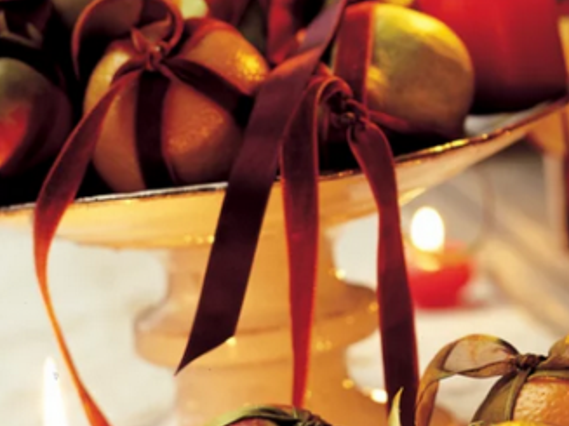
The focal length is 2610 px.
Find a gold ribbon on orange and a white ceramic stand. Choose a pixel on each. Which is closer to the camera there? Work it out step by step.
Gold ribbon on orange: pixel (533, 366), depth ≈ 90.8 cm
White ceramic stand: pixel (260, 345), depth ≈ 111.5 cm
Comparison: 90.8 < 111.5
Closer: gold ribbon on orange
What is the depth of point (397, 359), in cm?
101.8
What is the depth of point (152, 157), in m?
1.02
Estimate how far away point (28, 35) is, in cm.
106.1
